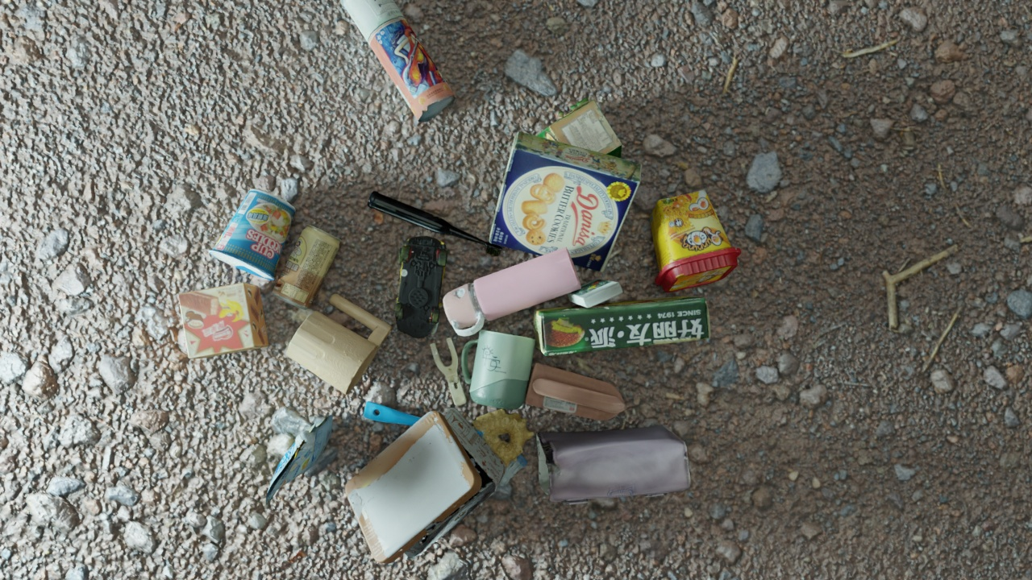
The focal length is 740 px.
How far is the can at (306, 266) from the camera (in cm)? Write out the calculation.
Opposite edges: (324, 231), (288, 302)
Actual size parallel to the image plane ≈ 11.8 cm
Size in the image = √((324 − 288)² + (302 − 231)²) = 80 px
Distance from the camera = focal length × actual size ÷ size in the image = 740 × 11.8 ÷ 80 = 109.2 cm
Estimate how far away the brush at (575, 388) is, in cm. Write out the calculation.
Opposite edges: (529, 384), (625, 406)
Actual size parallel to the image plane ≈ 14.6 cm
Size in the image = √((625 − 529)² + (406 − 384)²) = 98 px
Distance from the camera = focal length × actual size ÷ size in the image = 740 × 14.6 ÷ 98 = 110.2 cm
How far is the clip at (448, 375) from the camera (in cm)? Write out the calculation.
Opposite edges: (435, 343), (456, 406)
Actual size parallel to the image plane ≈ 10.0 cm
Size in the image = √((456 − 435)² + (406 − 343)²) = 66 px
Distance from the camera = focal length × actual size ÷ size in the image = 740 × 10.0 ÷ 66 = 112.1 cm
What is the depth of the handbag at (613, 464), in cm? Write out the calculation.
Opposite edges: (538, 469), (688, 459)
Actual size parallel to the image plane ≈ 21.4 cm
Size in the image = √((688 − 538)² + (469 − 459)²) = 150 px
Distance from the camera = focal length × actual size ÷ size in the image = 740 × 21.4 ÷ 150 = 105.6 cm
